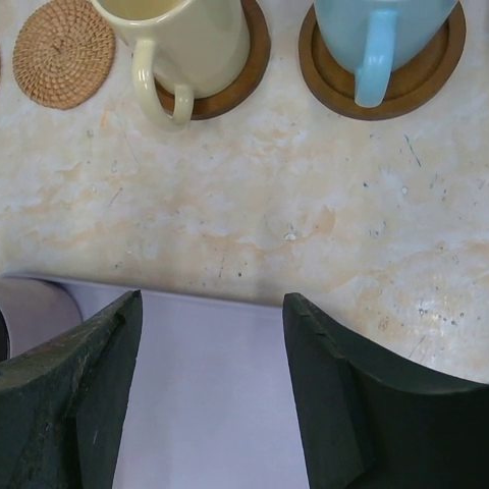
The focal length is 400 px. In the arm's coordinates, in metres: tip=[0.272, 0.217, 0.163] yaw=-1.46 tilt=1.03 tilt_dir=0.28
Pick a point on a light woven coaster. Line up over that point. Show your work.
Light woven coaster: pixel (63, 56)
Spot straight below the gripper: (268, 301)
Gap right in the image ≈ -0.173 m
Gap up in the image ≈ 0.205 m
Image right, in the arm's axes = (cos(yaw), sin(yaw)) = (cos(-1.46), sin(-1.46)) = (0.111, -0.994)
Image up, in the arm's axes = (-sin(yaw), cos(yaw)) = (0.994, 0.111)
Move = gap right × image right + gap up × image up = -0.173 × (0.111, -0.994) + 0.205 × (0.994, 0.111) = (0.185, 0.195) m
Target = tip + move = (0.272, 0.217) + (0.185, 0.195) = (0.457, 0.412) m
Distance to move = √(0.185² + 0.195²) = 0.269 m
Lined up already (within 0.02 m)? 0.269 ≥ 0.02, so no
